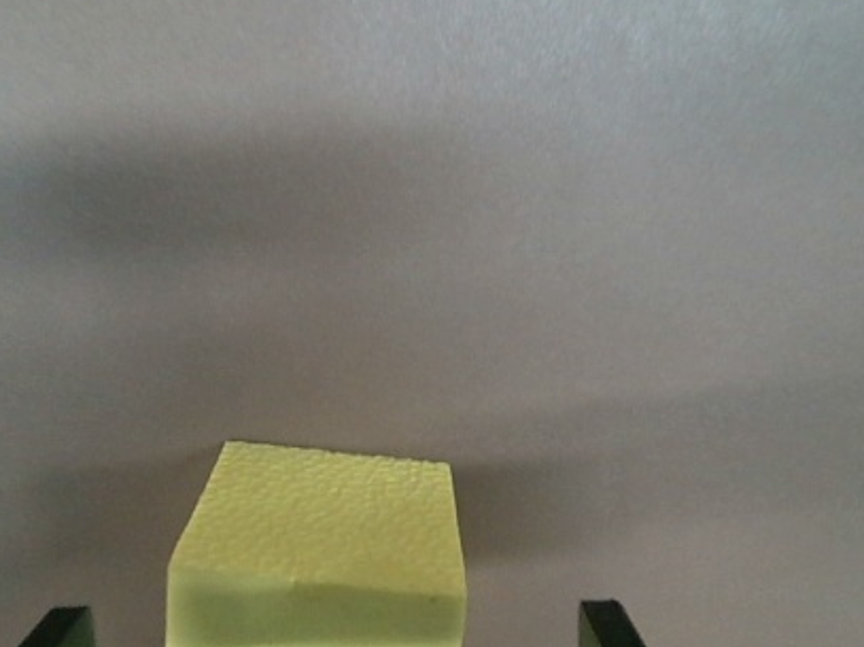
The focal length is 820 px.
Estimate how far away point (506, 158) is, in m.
0.194
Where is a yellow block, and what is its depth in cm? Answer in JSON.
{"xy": [315, 578], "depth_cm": 16.6}
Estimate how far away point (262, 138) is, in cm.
19.3
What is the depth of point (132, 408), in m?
0.212
